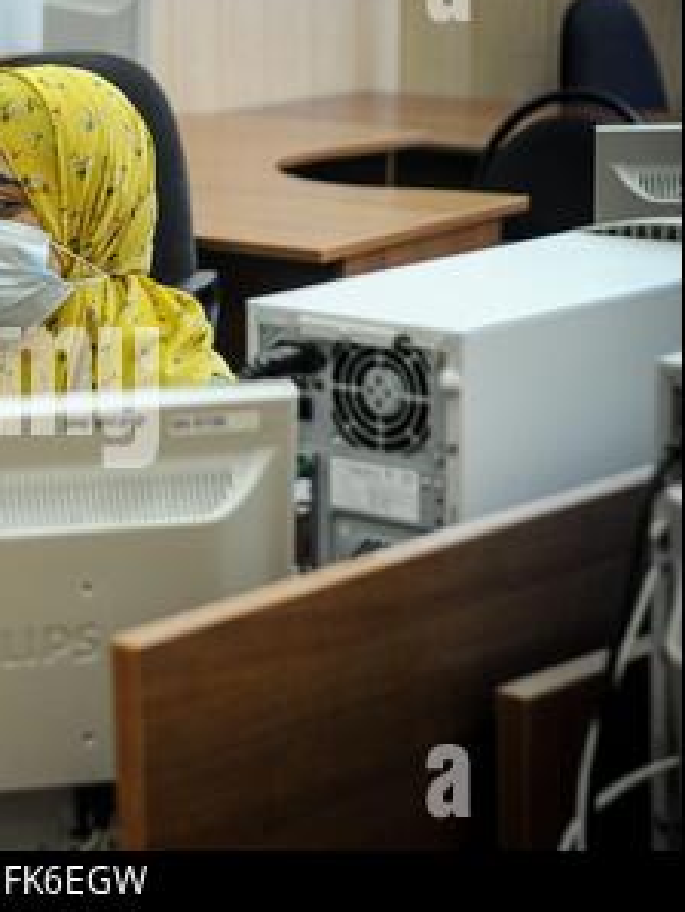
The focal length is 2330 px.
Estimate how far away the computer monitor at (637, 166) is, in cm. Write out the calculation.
Endpoints: (637, 124), (637, 219)
Real span ≈ 8.5 cm
Span in pixels = 219 - 124 = 95 px
Distance = focal length · real span / span in pixels = 2330 · 8.5 / 95 = 208.5 cm
